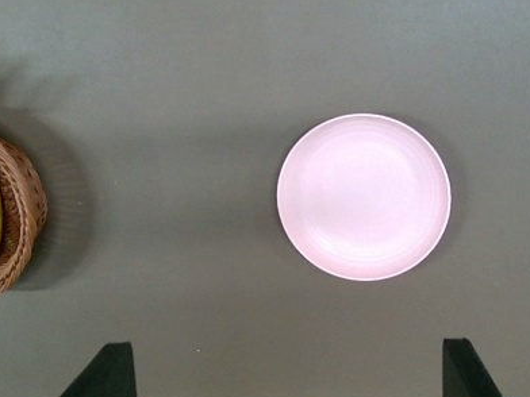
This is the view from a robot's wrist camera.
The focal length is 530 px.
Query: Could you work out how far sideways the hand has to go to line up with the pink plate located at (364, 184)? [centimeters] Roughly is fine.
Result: With respect to the gripper tips, the lateral displacement of the pink plate is 6 centimeters right.
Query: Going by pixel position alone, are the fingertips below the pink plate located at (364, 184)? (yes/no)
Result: Yes.
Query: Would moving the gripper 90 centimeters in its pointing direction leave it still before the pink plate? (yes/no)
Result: no
